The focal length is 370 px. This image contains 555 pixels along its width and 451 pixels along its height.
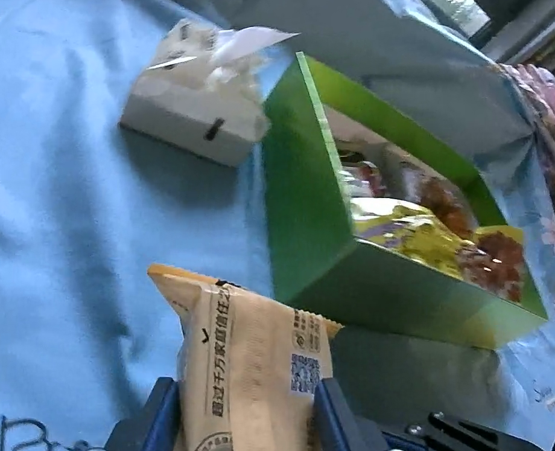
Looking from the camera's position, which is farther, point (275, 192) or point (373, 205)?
point (373, 205)

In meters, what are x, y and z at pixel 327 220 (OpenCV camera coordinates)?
(0.025, -0.003, 0.184)

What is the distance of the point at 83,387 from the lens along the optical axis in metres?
0.12

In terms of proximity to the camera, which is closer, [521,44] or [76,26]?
[76,26]

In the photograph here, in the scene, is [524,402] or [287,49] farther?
[287,49]

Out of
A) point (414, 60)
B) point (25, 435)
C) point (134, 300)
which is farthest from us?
point (414, 60)

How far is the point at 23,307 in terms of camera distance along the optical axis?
12.6 cm

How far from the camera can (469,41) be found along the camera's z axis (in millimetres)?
1321

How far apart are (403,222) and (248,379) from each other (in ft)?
0.65

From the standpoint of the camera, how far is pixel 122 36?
0.936 feet

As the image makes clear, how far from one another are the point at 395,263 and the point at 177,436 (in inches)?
5.07

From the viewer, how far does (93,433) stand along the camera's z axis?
0.11 m

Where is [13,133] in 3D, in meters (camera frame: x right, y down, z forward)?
(-0.150, -0.061, 0.171)

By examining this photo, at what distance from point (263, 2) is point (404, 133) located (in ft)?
0.94

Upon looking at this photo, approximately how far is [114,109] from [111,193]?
0.08m

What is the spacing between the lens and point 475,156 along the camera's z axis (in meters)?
0.70

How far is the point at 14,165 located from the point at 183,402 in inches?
6.25

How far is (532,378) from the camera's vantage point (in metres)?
0.34

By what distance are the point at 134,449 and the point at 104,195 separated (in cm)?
14.4

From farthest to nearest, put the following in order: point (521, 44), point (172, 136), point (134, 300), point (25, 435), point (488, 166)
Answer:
1. point (521, 44)
2. point (488, 166)
3. point (172, 136)
4. point (134, 300)
5. point (25, 435)

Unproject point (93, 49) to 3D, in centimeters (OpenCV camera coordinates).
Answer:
(-14.6, -15.4, 25.6)

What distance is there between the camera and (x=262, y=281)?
21.1 centimetres

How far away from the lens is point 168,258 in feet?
0.60
